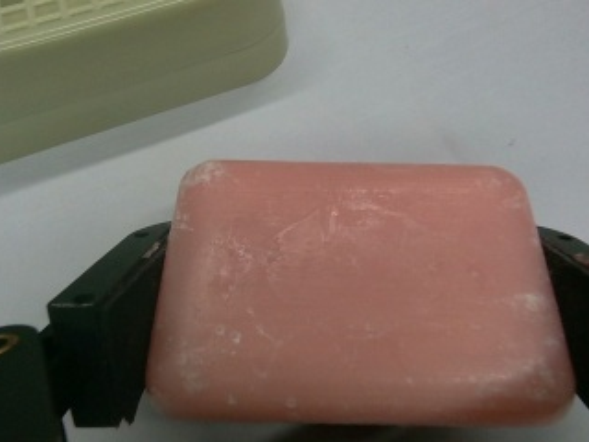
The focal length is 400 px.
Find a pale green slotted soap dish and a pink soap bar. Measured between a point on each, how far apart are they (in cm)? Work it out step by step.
Pale green slotted soap dish: at (41, 70), depth ≈ 10.3 cm
Pink soap bar: at (358, 308), depth ≈ 6.9 cm
Difference in the image plane ≈ 9.5 cm
Depth difference = 10.3 − 6.9 = 3.4 cm
Distance = √(difference in the image plane² + depth difference²) = √(9.5² + 3.4²) = 10.1 cm
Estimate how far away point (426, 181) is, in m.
0.081
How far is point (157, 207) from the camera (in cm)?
11.4
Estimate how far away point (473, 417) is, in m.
0.065
